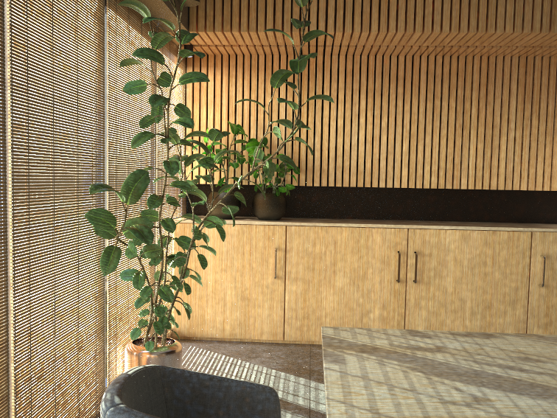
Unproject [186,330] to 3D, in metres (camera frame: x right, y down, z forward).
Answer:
(-0.97, 1.28, 6.81)

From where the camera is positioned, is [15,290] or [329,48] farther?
[329,48]

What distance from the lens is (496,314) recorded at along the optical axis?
664cm

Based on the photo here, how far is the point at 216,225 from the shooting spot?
483 cm

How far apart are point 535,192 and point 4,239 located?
601 centimetres

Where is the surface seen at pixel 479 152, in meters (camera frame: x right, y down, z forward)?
(2.18, -0.60, 7.18)

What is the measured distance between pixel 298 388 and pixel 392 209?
2.83 metres

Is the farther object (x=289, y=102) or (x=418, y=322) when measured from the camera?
(x=418, y=322)

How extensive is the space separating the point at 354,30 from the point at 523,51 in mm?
1967

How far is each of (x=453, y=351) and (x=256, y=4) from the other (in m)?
4.12

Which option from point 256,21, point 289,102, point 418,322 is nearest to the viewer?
point 289,102

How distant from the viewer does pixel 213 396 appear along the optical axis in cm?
272

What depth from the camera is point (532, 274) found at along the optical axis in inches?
260

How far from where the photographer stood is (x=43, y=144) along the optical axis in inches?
136

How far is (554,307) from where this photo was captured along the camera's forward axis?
21.7ft

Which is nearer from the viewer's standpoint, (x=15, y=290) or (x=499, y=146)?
(x=15, y=290)

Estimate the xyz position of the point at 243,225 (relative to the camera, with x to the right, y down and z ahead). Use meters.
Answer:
(-0.36, 0.18, 6.73)

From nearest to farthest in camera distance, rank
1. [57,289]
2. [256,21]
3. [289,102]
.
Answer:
[57,289]
[289,102]
[256,21]

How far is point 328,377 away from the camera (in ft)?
8.48

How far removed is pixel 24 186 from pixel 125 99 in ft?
6.19

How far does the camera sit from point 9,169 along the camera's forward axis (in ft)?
10.1

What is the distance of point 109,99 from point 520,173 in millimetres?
4657

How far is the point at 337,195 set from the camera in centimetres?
748
